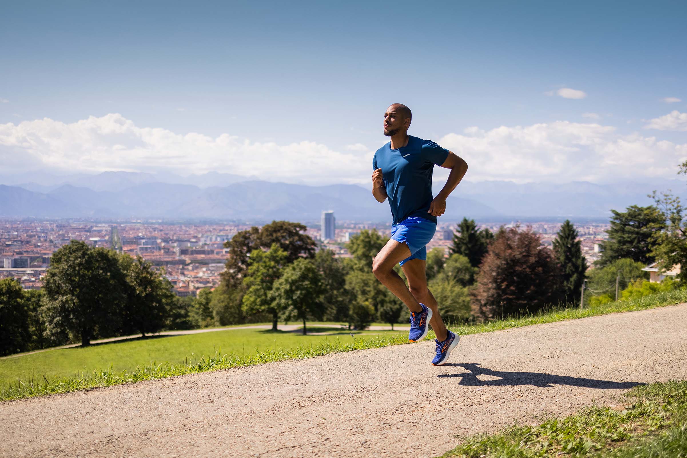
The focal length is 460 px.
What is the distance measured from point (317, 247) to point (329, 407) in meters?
44.3

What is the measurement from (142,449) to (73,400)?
1.73m

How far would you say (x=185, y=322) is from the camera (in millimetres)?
53531

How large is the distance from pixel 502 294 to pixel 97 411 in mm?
25861

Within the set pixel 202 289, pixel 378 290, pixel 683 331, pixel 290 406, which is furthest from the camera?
pixel 202 289

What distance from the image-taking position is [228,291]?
4588 centimetres

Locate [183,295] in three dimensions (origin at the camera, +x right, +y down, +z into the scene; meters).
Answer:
(-25.98, 10.87, 74.81)

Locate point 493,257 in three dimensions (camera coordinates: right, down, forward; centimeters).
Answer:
(898, 168, 2759)

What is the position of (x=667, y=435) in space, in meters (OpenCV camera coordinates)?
(2.04, 1.30, 2.89)

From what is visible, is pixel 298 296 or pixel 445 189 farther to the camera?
pixel 298 296

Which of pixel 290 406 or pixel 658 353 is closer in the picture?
pixel 290 406

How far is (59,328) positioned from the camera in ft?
104

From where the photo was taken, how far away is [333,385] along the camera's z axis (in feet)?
14.8

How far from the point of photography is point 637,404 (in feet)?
11.8

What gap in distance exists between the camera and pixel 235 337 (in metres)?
30.8

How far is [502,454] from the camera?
2.87m

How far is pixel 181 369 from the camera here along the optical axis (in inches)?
220

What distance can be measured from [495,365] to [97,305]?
113 feet

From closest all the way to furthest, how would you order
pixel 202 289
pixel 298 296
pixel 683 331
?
pixel 683 331, pixel 298 296, pixel 202 289

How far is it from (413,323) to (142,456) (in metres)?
2.76

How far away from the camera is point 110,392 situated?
4.65 m

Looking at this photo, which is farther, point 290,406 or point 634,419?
point 290,406

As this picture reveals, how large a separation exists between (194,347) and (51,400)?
73.8 feet
